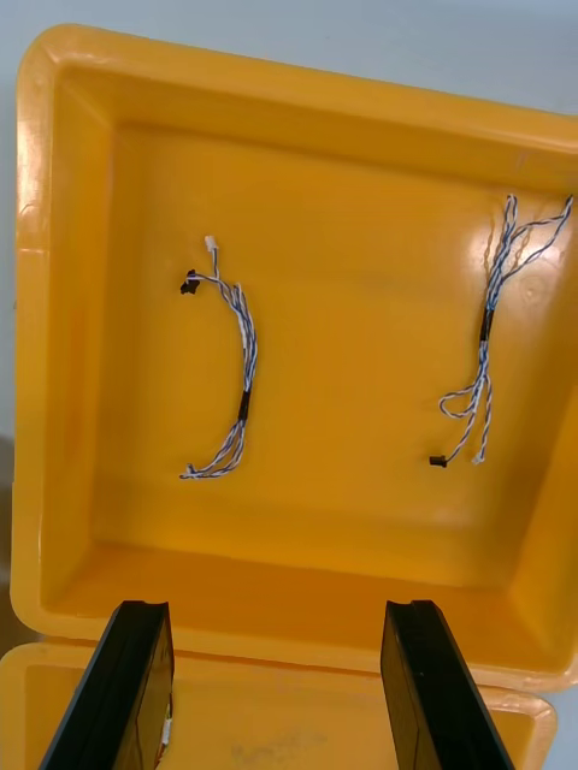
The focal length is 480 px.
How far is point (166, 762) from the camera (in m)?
0.38
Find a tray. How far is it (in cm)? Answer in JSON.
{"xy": [216, 715], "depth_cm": 36.6}
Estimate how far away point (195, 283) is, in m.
0.28
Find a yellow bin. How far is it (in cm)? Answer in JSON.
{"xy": [361, 253], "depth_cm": 27.9}
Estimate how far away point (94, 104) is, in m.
0.23
